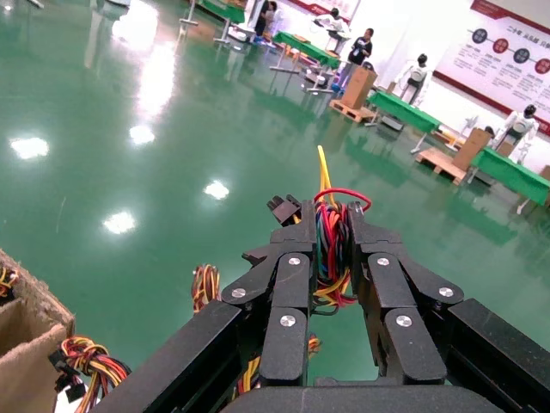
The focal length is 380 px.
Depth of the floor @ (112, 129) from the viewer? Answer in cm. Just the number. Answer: 314.8
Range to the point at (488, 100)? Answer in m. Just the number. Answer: 7.070
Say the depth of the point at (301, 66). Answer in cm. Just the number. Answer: 870.5
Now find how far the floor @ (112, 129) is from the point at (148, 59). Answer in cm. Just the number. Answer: 210.9
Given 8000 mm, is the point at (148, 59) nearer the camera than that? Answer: Yes.
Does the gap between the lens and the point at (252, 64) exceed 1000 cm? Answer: No.
